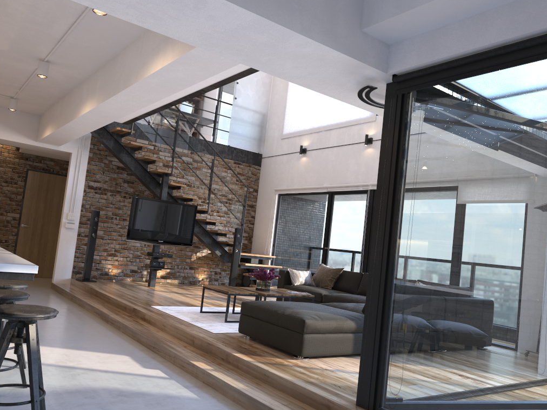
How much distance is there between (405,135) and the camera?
2.99 metres

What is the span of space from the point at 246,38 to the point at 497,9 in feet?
4.27

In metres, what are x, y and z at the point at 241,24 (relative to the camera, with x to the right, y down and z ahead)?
(-0.17, -0.95, 2.52)

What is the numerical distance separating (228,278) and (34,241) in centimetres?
394

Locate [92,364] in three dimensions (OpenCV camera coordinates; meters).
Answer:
(-1.48, 1.31, 3.91)

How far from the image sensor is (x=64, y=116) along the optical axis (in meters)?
6.46

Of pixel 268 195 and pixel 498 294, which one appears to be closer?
pixel 498 294

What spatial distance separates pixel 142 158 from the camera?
8292 millimetres

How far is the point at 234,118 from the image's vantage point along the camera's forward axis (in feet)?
33.4

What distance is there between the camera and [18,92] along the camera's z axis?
6618mm

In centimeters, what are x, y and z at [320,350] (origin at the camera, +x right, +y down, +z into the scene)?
(40, 124, 409)

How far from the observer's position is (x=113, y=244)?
871 centimetres

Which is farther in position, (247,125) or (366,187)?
(247,125)

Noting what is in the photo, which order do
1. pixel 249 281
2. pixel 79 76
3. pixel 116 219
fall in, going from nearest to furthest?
pixel 79 76, pixel 116 219, pixel 249 281

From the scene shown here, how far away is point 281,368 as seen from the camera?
365cm

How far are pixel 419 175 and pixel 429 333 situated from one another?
0.91 meters

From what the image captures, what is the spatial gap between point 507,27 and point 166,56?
243 cm

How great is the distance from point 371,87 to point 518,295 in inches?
59.5

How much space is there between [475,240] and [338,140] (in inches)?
251

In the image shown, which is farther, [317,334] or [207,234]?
[207,234]

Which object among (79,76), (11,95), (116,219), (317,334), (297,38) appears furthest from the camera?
(116,219)

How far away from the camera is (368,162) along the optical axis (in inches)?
317

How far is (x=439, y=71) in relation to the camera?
2.72 meters
